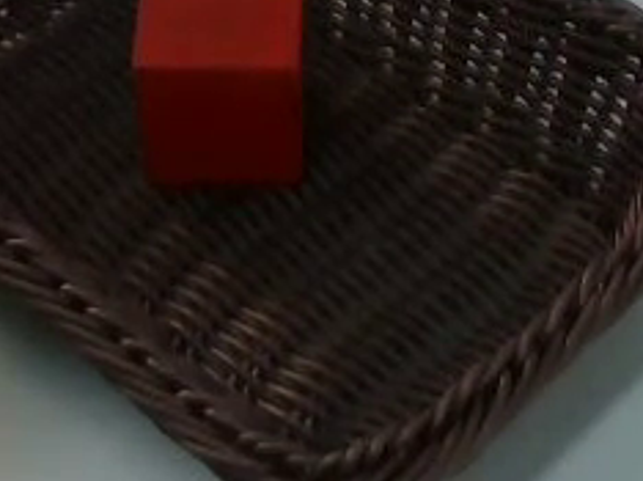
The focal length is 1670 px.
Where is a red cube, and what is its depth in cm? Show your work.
Position in the image: (221, 23)
Opposite edges: (136, 72), (300, 72)
Span in pixels = 300 - 136 = 164 px
Actual span ≈ 4.7 cm
Depth = focal length · actual span / span in pixels = 1670 · 4.7 / 164 = 47.9 cm
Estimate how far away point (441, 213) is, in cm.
50.6
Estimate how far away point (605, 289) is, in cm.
41.6
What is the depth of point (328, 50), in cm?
55.8
